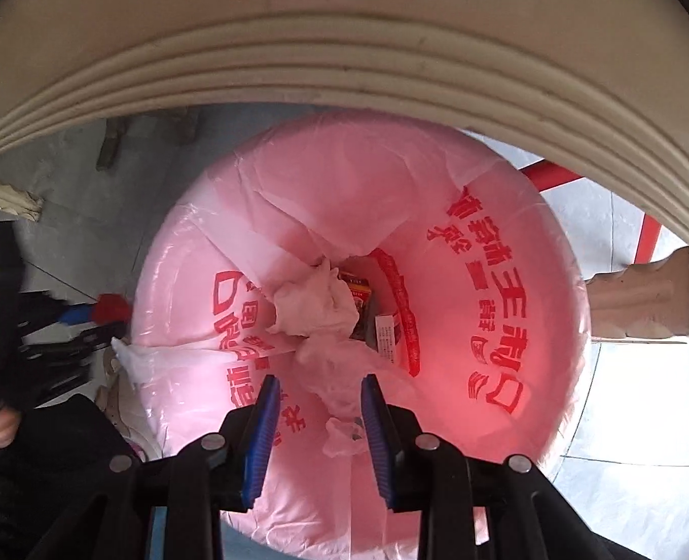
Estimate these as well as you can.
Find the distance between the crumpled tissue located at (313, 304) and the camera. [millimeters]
Approx. 309 millimeters.
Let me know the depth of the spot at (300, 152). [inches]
Approx. 6.9 inches.
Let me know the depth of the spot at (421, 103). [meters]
Approx. 0.066 meters.
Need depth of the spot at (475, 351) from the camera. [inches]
Approx. 9.2 inches.
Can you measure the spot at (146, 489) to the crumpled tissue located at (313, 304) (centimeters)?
Approx. 26.1 centimeters.
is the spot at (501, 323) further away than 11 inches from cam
Nope.
